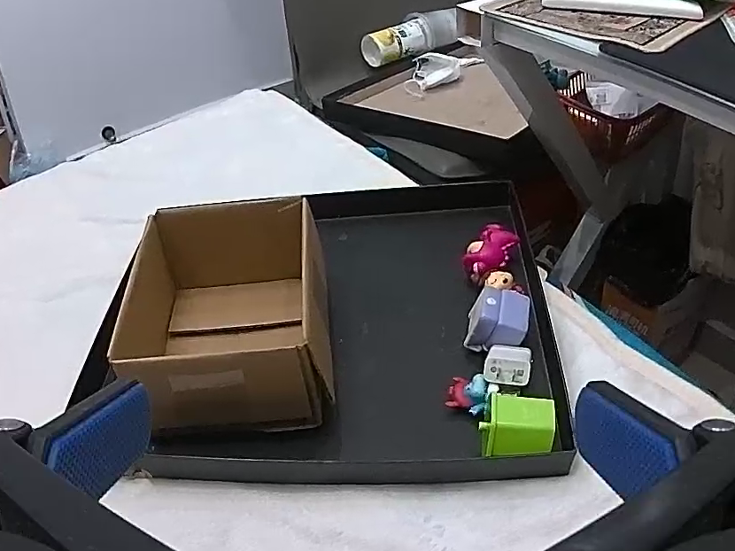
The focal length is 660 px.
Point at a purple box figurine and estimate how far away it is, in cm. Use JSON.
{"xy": [501, 311], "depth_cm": 52.8}
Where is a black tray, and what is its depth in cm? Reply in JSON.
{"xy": [393, 246], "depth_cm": 67.4}
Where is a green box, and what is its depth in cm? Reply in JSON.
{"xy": [521, 426], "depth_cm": 43.2}
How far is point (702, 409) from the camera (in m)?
0.448
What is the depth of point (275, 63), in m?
2.060
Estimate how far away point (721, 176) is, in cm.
74.3
